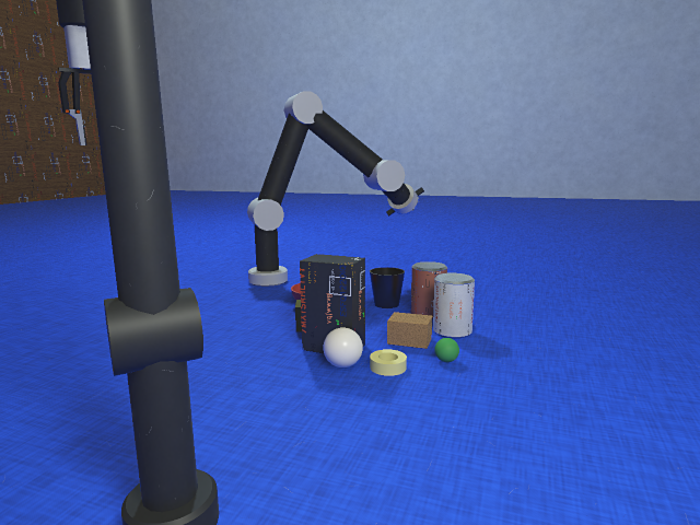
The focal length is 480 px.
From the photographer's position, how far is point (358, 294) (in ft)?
2.66

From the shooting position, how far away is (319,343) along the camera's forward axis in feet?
2.72

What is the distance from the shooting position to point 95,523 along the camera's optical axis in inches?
17.66

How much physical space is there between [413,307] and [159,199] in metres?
0.71

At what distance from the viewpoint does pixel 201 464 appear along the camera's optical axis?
0.53 meters

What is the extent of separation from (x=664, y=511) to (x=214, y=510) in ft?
1.39

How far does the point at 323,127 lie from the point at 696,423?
0.97 metres

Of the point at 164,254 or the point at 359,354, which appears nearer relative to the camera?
the point at 164,254

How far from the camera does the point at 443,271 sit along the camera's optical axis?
97.7cm

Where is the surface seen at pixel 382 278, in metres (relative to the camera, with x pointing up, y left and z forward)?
(-0.035, -0.071, 1.049)

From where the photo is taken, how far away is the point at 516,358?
805 mm

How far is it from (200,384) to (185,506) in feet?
1.03

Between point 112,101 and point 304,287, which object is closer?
point 112,101

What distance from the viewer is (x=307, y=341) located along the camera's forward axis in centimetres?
83.7

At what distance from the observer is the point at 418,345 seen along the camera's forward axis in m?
0.85

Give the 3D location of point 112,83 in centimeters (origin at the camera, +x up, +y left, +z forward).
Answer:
(13.0, 17.3, 34.8)

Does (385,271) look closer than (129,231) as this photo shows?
No
